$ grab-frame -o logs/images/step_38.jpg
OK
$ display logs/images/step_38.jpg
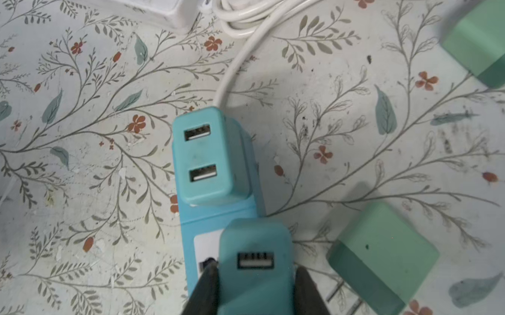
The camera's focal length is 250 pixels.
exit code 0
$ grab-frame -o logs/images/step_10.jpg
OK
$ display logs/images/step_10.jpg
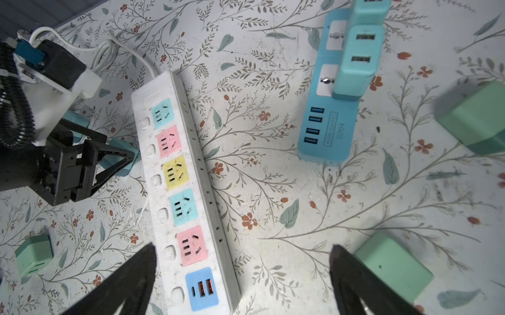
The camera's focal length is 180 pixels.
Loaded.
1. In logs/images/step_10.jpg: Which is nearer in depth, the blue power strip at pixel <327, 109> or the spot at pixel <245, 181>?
the blue power strip at pixel <327, 109>
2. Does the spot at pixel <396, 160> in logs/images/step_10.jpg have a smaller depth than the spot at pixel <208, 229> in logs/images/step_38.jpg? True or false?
false
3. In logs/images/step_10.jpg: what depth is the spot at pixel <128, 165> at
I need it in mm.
283 millimetres
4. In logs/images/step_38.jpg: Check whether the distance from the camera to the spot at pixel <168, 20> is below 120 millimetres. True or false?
false
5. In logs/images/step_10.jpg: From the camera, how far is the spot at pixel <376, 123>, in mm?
191 millimetres
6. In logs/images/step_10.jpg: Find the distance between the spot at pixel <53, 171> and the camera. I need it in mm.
185 millimetres
